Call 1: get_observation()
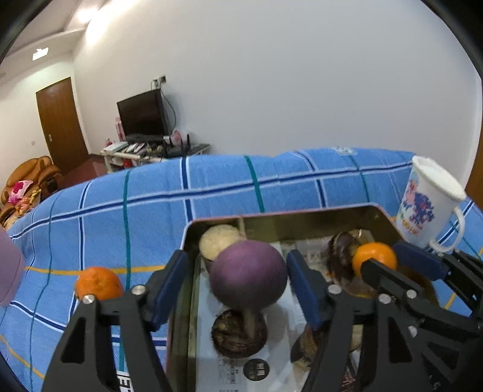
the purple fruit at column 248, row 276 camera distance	9.5 centimetres
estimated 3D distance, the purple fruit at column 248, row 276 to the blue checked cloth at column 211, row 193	12.5 centimetres
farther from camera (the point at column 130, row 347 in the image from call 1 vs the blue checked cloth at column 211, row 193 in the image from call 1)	the blue checked cloth at column 211, row 193 in the image from call 1
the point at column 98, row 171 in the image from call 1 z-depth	250.9 centimetres
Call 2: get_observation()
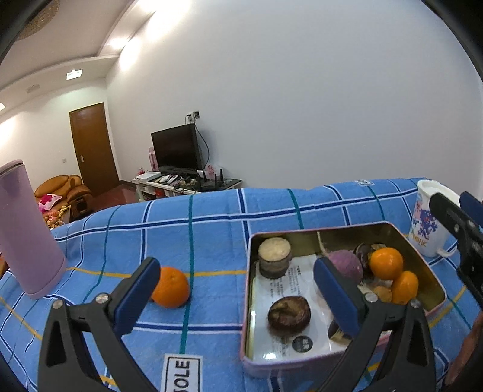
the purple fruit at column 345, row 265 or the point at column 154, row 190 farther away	the point at column 154, row 190
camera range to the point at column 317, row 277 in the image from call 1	8.3 centimetres
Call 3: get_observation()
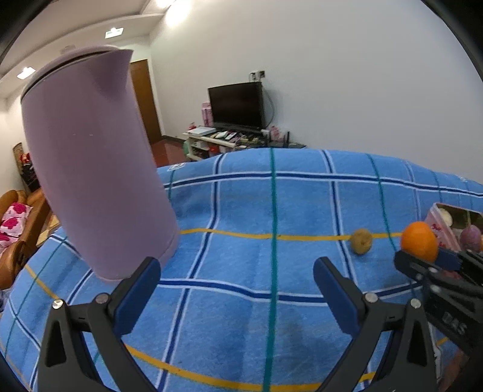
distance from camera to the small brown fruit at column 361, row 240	16.4 centimetres
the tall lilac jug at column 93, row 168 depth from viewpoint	11.0 centimetres
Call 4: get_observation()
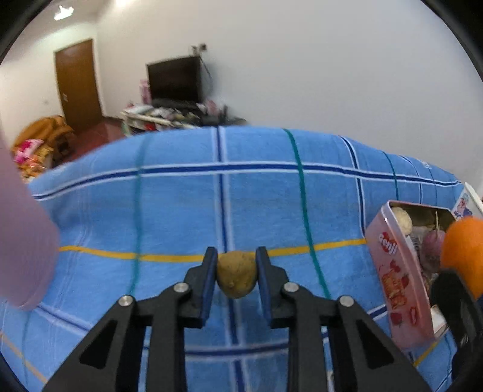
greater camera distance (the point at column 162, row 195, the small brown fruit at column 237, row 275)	the point at column 162, row 195
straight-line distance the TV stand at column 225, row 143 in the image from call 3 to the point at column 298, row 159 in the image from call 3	151.2 centimetres
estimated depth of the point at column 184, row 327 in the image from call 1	11.1 centimetres
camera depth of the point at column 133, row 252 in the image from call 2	24.7 centimetres
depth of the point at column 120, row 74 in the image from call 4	191.2 centimetres
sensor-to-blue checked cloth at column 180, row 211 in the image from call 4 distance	16.0 centimetres
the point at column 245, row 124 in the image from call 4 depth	138.4 centimetres
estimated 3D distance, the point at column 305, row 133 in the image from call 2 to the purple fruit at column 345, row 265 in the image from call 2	116.9 centimetres
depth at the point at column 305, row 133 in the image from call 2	111.3 centimetres
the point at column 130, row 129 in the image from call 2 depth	260.5 centimetres
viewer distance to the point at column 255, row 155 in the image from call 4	17.6 centimetres
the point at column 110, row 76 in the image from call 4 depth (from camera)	207.0 centimetres
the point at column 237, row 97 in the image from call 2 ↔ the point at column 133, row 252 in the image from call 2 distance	141.6 centimetres
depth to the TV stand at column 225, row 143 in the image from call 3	164.5 centimetres
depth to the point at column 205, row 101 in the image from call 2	148.2 centimetres
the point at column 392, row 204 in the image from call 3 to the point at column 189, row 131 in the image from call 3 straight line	229.2 centimetres
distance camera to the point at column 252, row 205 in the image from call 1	20.1 centimetres
